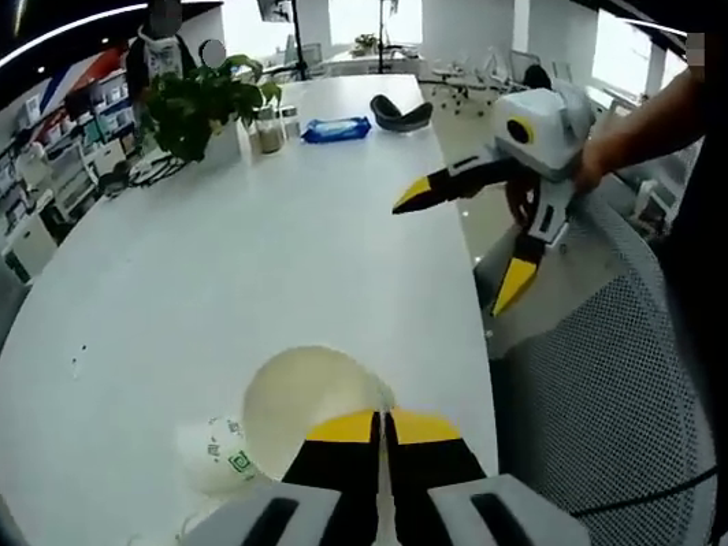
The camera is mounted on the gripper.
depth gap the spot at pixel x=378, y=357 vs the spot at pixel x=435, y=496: 23.4 cm
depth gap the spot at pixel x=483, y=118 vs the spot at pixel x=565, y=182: 292.4 cm
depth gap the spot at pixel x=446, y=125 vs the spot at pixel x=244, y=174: 231.3 cm
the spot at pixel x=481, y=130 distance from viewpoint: 277.9 cm
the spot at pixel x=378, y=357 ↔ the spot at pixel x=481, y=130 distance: 327.7 cm
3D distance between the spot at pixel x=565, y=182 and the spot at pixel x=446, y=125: 325.8 cm
